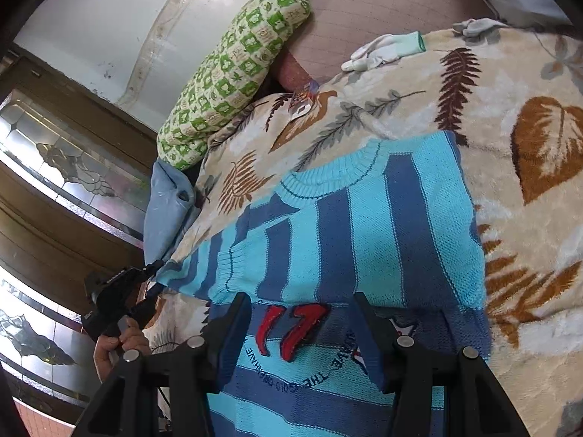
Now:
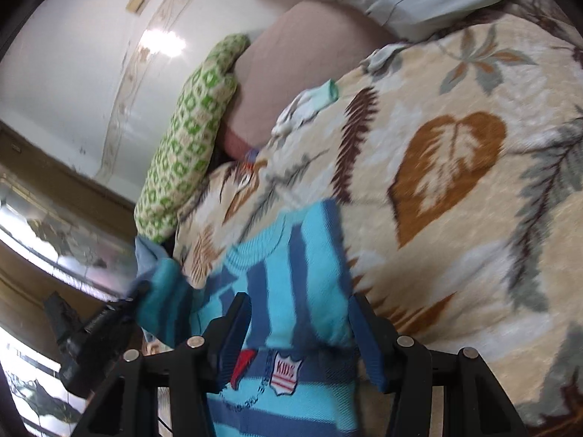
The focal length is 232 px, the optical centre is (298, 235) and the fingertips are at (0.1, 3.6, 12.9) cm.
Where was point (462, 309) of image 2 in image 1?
out of view
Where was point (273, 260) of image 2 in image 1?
[361, 190]
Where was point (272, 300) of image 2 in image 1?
[359, 240]
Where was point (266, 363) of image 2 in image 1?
[348, 325]
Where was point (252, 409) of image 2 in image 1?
[314, 389]
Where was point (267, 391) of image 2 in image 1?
[347, 366]
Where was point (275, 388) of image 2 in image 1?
[363, 363]
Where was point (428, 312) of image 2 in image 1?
[560, 277]
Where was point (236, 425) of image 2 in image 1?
[282, 411]
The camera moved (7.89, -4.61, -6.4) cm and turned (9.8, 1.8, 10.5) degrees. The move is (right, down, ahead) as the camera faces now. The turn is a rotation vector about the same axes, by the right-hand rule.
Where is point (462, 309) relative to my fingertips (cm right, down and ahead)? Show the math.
Same point in image 1: out of view, so can't triangulate
Depth by eye ≈ 11.9 cm
Right of the camera ≈ 10.9 cm
Down from the camera ≈ 4.9 cm
Offset = (right, down, depth) − fingertips = (10.9, 4.9, 11.9) − (0.1, 3.6, 12.9) = (10.8, 1.3, -1.0) cm
Between the fingers? no
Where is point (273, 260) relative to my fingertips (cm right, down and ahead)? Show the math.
Same point in image 1: (361, 190)
Lens distortion: small
Without the rotation = (361, 190) rotated by (-9.8, -1.8, -10.5) degrees = (347, 221)
Parallax in x = 347 − 273 = 74 px
Pixels from centre = 347 − 298 = 49 px
Depth = (focal length × move right − pixels from centre × move ahead) / parallax = (232 × 7.89 − 49 × (-6.4)) / 74 = (1830.48 − (-313.6)) / 74 = 2144.08 / 74 = 29.0 cm
Right of the camera = (x − centre x) × depth / focal length = (273 − 298) × 29.0 / 232 = -3.1 cm
Down from the camera = (y − centre y) × depth / focal length = (260 − 235) × 29.0 / 232 = 3.1 cm
Offset = (right, down, depth) − fingertips = (-3.1, 3.1, 29.0) − (0.1, 3.6, 12.9) = (-3.2, -0.5, 16.1) cm
Between the fingers? no
